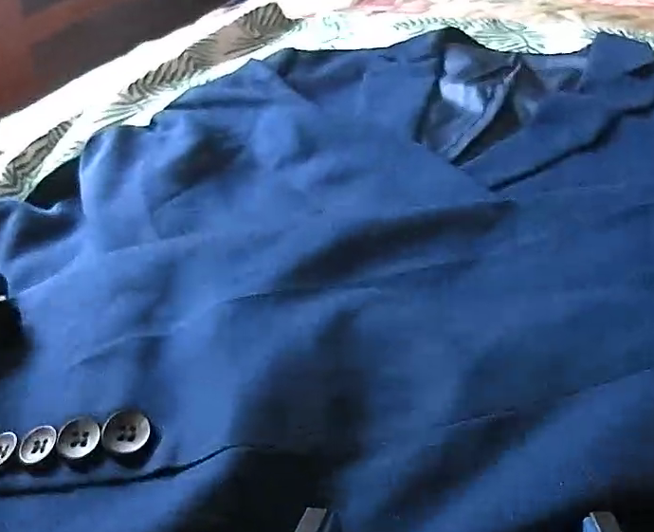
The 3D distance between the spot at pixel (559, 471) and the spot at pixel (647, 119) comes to 26.9 cm.
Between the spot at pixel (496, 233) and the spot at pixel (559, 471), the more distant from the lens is the spot at pixel (496, 233).
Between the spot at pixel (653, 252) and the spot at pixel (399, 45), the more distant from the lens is the spot at pixel (399, 45).
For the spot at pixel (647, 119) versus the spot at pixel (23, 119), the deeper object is the spot at pixel (23, 119).
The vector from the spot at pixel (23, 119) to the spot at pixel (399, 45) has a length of 47.7 cm.
